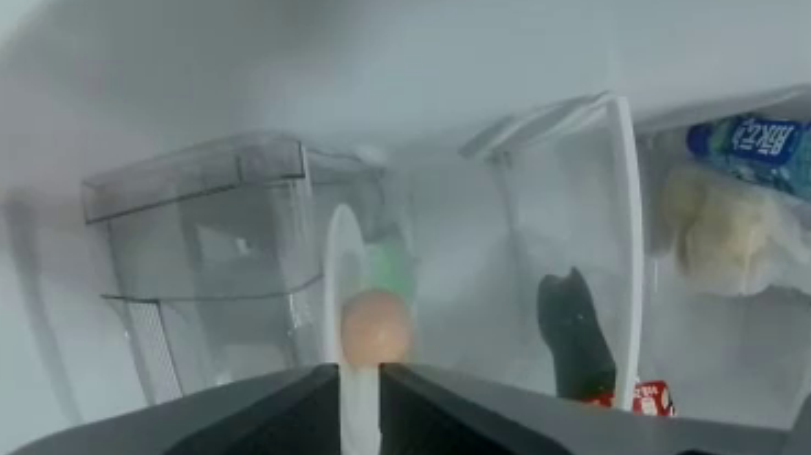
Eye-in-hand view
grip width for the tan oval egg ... 4 centimetres.
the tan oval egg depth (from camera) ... 17 centimetres.
